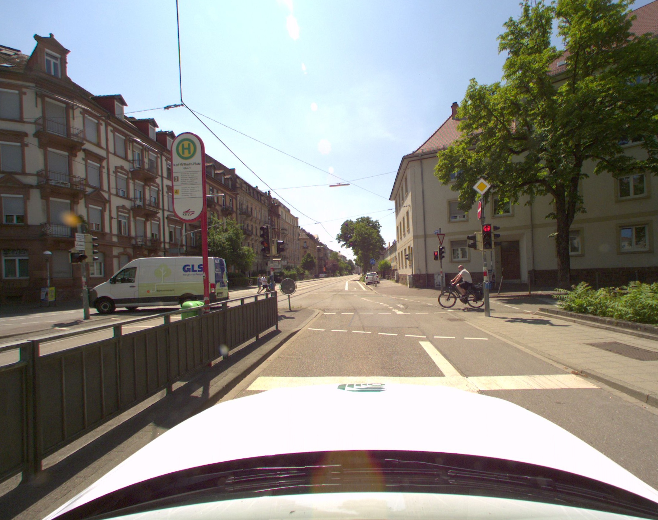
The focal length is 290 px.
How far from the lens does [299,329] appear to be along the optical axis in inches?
317

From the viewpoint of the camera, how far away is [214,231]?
39.2 meters

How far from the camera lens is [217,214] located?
4695 cm

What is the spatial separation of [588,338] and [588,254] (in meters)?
15.4

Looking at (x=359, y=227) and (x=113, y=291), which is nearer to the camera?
(x=113, y=291)

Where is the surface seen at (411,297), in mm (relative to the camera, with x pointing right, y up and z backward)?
(5122, -2284, -17392)

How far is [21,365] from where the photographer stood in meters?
6.06

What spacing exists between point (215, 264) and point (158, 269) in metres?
2.54

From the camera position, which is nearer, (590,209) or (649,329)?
(649,329)

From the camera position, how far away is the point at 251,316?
245 inches

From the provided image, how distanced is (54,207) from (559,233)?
3394 cm

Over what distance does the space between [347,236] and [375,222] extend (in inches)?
292

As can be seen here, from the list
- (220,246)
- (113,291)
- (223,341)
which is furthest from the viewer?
(220,246)

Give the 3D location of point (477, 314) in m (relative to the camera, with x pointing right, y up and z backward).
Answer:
(5.17, -1.88, -9.60)

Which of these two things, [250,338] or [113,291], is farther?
[113,291]

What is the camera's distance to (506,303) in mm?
11690

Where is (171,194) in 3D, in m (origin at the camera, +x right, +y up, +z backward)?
(-2.40, 0.99, -4.86)

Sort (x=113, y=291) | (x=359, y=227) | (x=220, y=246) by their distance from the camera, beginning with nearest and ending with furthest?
1. (x=113, y=291)
2. (x=220, y=246)
3. (x=359, y=227)

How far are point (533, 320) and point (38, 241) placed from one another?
30.5 m

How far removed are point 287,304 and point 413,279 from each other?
38.7ft

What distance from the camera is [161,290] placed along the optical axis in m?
14.3

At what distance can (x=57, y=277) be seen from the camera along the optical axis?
23.8 m

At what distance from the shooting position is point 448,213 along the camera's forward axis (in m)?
21.7
